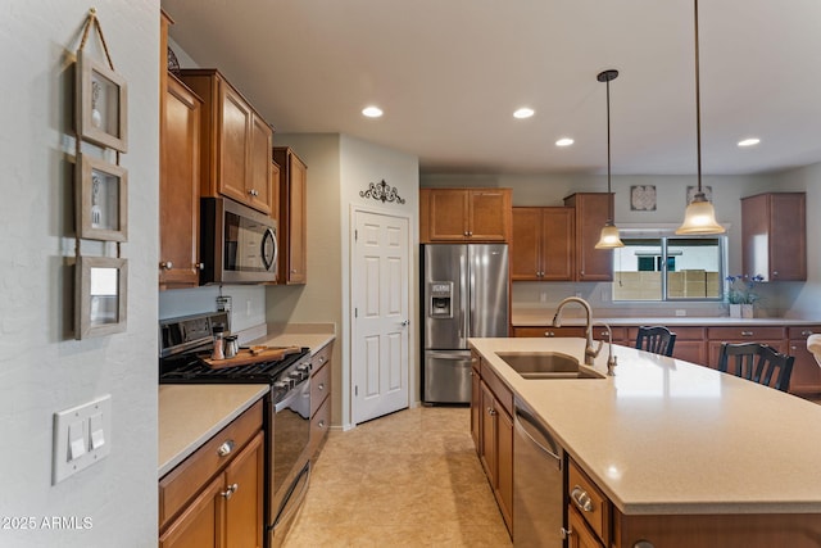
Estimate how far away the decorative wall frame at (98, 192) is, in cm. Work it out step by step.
Edge pixels: (100, 159), (99, 241)
Physical size: about 14.2 cm
Size in the image = sqrt((100 - 99)^2 + (241 - 159)^2) = 82 px
Focal length: about 390 px
Distance from the camera = focal length * physical size / size in the image = 390 * 14.2 / 82 = 67.5 cm
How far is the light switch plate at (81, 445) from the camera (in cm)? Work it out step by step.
Edge pixels: (110, 395), (53, 484)
Physical size: about 17.5 cm
Size in the image = sqrt((110 - 53)^2 + (484 - 395)^2) = 106 px
Distance from the camera = focal length * physical size / size in the image = 390 * 17.5 / 106 = 64.4 cm
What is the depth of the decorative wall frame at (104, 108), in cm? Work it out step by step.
Edge pixels: (81, 52), (125, 152)
Physical size: about 19.1 cm
Size in the image = sqrt((125 - 81)^2 + (152 - 52)^2) = 109 px
Distance from the camera = focal length * physical size / size in the image = 390 * 19.1 / 109 = 68.3 cm
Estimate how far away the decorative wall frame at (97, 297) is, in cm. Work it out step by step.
Edge pixels: (101, 257), (100, 335)
Physical size: about 13.5 cm
Size in the image = sqrt((101 - 100)^2 + (335 - 257)^2) = 78 px
Distance from the camera = focal length * physical size / size in the image = 390 * 13.5 / 78 = 67.5 cm
